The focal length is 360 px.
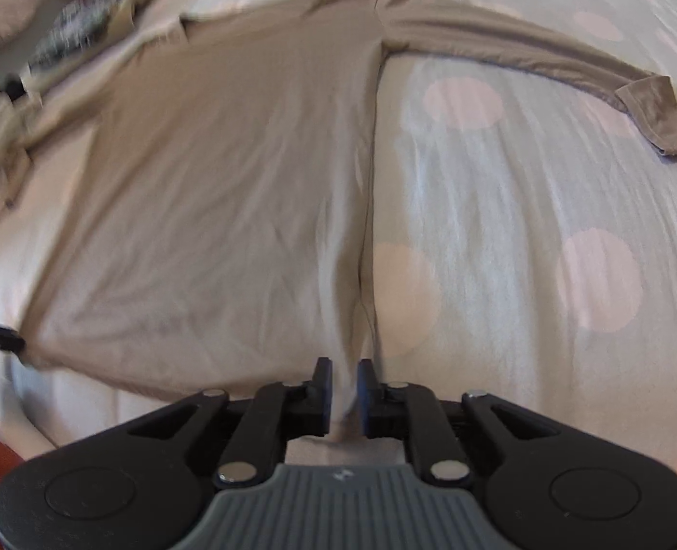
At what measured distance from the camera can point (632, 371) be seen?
17.0 centimetres

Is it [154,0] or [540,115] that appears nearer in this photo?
[540,115]

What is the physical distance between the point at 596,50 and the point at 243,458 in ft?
1.478

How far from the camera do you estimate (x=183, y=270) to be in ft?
0.896

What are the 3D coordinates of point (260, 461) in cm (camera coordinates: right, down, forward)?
(-1.4, 3.4, 6.0)

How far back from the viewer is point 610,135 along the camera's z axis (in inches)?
9.21

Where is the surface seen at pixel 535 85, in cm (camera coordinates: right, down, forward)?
(18.3, -17.8, 26.9)

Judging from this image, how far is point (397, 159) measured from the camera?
267 millimetres

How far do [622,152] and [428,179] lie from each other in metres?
0.181

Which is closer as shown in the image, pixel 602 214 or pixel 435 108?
pixel 602 214

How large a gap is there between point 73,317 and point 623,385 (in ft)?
1.508

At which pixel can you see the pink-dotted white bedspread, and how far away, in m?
[544, 246], 0.216 m

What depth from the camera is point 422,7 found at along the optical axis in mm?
342

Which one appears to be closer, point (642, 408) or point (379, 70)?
point (642, 408)

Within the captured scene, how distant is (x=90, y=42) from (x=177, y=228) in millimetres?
589

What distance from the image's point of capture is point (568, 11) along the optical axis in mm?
306

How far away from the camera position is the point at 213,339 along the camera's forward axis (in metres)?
0.246

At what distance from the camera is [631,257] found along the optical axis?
7.71 inches
